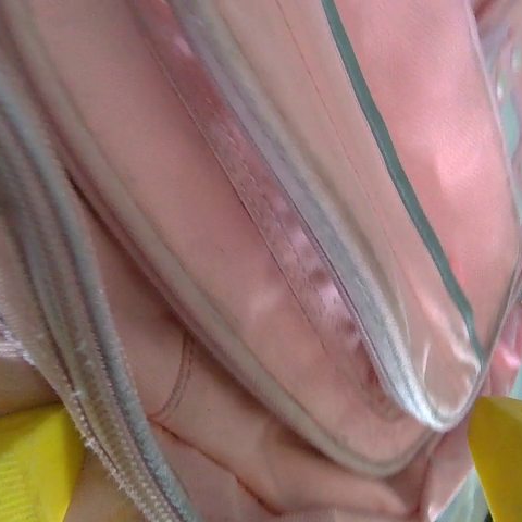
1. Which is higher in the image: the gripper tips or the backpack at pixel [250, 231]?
The backpack at pixel [250, 231]
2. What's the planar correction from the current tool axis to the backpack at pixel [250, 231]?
Left by 6 mm, up by 34 mm
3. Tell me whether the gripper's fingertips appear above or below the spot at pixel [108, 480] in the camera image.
Above
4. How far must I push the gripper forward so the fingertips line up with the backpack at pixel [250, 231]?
24 mm
